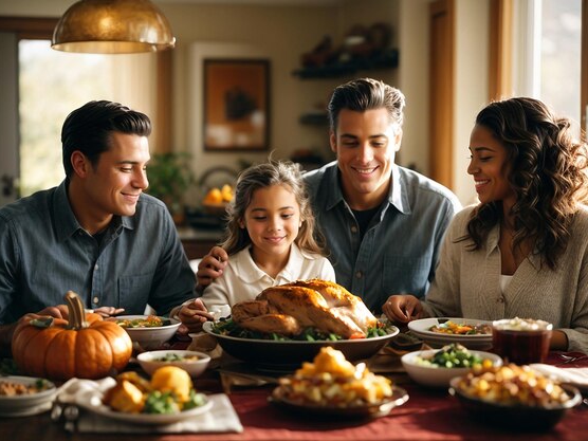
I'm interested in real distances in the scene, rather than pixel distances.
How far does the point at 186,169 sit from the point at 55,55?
1.48m

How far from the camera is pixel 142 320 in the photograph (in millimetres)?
2484

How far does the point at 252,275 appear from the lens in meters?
3.07

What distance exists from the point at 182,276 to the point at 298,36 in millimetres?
5322

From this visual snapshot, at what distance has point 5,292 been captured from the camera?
2.76m

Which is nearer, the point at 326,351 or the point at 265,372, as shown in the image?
the point at 326,351

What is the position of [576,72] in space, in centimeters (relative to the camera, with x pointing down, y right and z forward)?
(-81, 155, 502)

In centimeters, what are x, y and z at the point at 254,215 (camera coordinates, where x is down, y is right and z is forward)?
(-2, -14, 312)

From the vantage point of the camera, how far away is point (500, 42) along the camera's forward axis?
579cm

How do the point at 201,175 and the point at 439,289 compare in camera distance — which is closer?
the point at 439,289

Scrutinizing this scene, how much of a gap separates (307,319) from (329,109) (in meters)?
1.44

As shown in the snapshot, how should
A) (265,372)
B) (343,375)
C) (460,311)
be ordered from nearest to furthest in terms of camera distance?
(343,375) < (265,372) < (460,311)

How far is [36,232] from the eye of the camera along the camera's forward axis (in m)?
2.86

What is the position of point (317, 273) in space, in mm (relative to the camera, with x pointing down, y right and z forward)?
(182, 82, 3143)

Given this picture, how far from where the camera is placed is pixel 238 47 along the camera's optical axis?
7.96 metres

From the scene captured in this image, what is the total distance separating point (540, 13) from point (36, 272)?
3795mm

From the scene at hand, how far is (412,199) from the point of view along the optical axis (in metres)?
3.45

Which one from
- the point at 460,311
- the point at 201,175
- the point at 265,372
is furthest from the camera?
the point at 201,175

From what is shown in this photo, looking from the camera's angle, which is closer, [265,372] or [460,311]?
[265,372]

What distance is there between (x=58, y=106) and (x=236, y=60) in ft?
5.23

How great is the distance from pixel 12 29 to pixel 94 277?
17.5 feet

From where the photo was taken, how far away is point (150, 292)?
3130mm

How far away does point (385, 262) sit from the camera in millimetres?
3348
